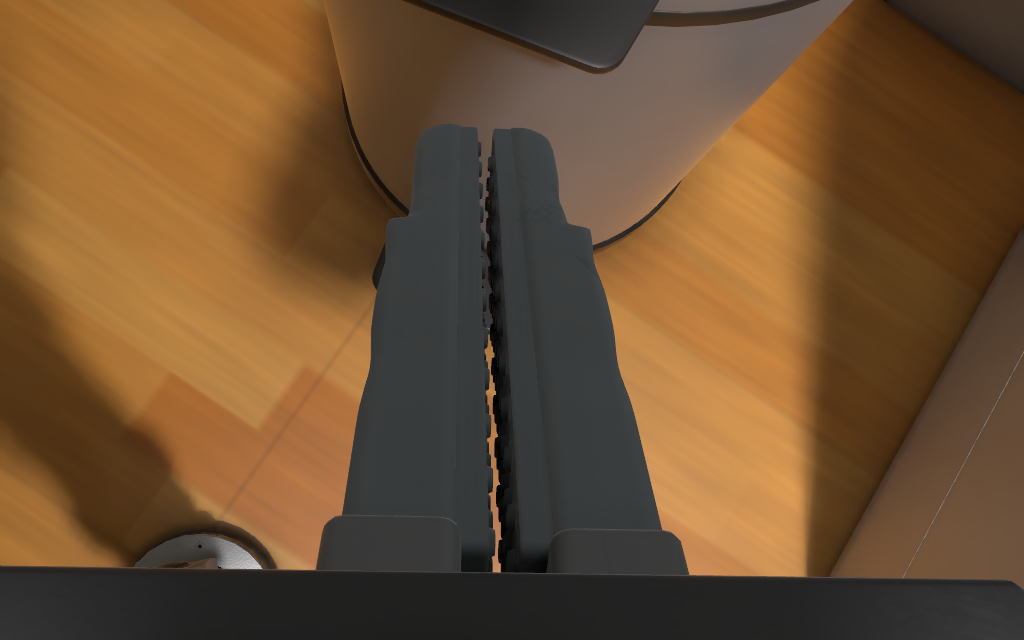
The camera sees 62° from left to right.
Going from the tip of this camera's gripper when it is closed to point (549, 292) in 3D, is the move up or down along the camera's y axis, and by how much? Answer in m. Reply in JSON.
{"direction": "down", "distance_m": 0.026}

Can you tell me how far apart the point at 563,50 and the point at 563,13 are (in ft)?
0.035

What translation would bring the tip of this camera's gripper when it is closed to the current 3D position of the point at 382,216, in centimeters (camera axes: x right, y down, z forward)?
(-8.2, -4.1, 41.1)

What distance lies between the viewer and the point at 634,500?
0.278 ft

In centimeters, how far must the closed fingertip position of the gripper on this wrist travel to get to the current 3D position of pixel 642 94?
15.6

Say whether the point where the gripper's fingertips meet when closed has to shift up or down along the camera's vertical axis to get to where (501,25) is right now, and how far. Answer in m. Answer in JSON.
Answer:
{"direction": "up", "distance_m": 0.048}

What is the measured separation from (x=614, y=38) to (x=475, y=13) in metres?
0.038

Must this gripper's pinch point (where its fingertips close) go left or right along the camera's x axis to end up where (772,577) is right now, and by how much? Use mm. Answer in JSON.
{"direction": "right", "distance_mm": 26}

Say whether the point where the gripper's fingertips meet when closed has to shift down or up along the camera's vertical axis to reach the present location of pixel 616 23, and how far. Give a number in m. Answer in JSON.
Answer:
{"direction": "up", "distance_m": 0.050}

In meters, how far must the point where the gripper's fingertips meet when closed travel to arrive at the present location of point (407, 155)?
0.291

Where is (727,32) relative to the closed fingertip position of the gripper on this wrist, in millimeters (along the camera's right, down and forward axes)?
(72, -59, 97)

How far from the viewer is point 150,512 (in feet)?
1.752

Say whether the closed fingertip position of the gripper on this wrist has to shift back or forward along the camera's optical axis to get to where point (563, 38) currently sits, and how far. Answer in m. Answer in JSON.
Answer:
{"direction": "forward", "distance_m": 0.061}

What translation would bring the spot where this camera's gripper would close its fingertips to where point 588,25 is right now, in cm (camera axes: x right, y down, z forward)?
(2.6, -4.9, 6.2)

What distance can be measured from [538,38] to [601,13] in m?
0.019

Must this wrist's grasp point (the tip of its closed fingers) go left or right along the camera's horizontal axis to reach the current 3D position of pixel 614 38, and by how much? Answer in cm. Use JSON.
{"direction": "right", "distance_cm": 3.3}

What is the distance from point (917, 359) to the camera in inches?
23.63

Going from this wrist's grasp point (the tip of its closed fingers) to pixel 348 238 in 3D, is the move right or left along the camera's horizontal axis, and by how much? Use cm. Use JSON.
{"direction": "left", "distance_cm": 10.5}

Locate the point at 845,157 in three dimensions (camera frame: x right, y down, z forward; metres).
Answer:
(0.243, -0.118, 0.618)

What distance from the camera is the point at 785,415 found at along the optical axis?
23.02 inches
